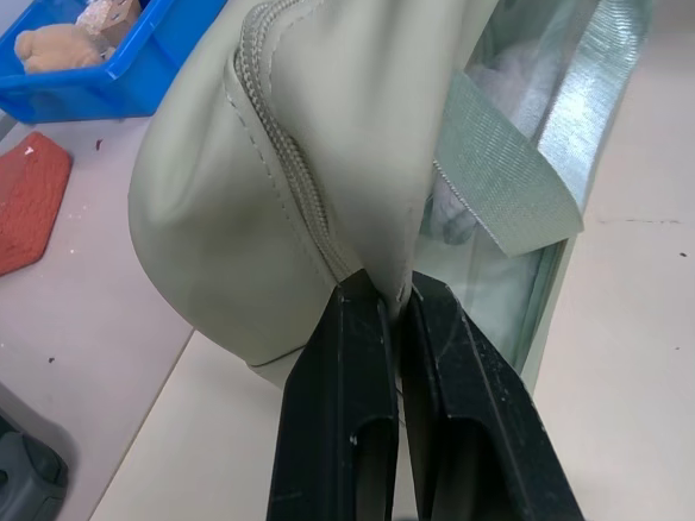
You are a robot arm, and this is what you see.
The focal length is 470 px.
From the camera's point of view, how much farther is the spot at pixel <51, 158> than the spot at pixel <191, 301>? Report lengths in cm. 28.8 cm behind.
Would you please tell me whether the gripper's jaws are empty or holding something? The gripper's jaws are holding part of a pale green bag.
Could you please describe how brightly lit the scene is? Brightly and fairly evenly lit
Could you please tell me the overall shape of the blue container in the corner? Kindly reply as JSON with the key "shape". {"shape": "rectangular"}
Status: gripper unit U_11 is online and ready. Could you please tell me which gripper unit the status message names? The status message names gripper unit U_11.
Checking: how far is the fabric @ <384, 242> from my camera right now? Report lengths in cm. 7.7 cm.
